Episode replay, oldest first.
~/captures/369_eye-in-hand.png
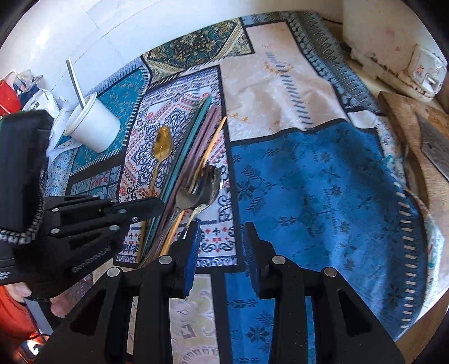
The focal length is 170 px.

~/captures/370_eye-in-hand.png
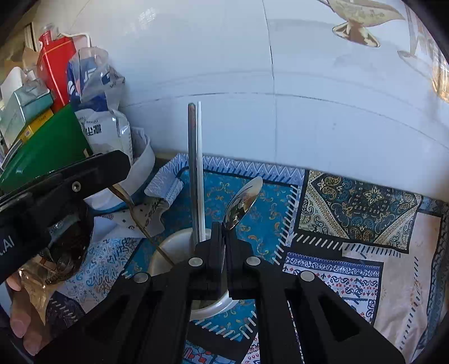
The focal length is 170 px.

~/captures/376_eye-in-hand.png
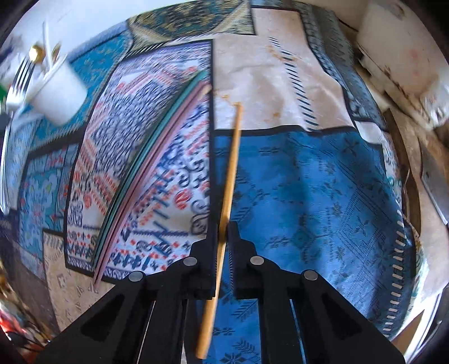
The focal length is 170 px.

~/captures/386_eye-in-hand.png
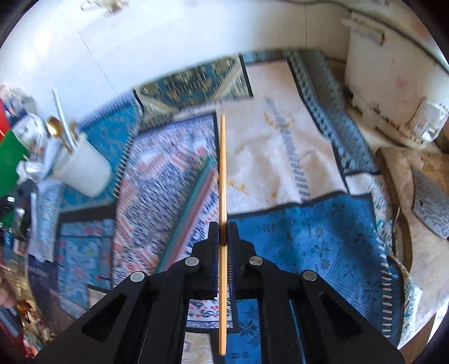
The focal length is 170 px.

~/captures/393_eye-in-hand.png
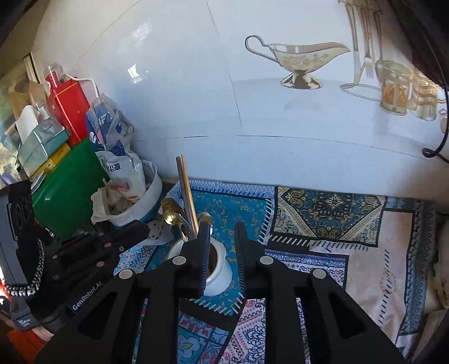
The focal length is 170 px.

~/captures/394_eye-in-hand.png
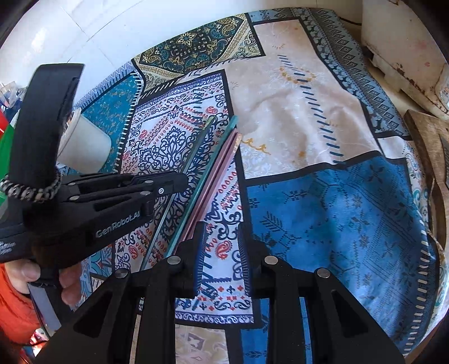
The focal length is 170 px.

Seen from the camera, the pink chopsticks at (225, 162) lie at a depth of 0.17m.
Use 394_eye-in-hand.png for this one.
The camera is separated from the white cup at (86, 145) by 0.21m.
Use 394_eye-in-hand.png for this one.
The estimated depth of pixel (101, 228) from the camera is 0.08m.
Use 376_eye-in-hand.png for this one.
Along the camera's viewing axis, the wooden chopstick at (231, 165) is 0.14m out.
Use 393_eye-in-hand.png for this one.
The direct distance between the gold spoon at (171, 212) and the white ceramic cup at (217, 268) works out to 0.10m.
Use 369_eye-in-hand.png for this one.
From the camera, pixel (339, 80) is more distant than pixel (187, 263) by 0.11m.
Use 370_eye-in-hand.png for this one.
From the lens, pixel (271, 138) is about 0.24m away.
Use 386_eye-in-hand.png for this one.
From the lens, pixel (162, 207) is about 0.23m away.
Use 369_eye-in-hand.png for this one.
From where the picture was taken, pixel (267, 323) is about 0.12m away.
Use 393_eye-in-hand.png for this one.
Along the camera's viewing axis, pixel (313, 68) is 0.16m out.
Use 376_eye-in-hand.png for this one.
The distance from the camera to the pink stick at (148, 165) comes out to 0.14m.
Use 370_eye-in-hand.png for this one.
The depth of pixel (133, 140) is 0.30m.
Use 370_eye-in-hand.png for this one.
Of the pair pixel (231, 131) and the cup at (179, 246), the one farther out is pixel (231, 131).
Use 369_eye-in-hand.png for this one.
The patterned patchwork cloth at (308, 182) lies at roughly 0.15m from the camera.
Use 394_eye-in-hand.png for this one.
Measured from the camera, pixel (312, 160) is 0.15m away.
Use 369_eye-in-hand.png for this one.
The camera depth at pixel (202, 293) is 0.15m.
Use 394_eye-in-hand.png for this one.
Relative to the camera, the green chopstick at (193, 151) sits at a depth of 0.19m.
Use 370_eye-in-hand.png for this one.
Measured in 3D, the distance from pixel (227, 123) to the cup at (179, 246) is 0.18m.
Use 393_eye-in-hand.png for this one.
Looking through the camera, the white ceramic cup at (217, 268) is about 0.22m away.
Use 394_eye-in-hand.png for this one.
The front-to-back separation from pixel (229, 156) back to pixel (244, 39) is 0.06m.
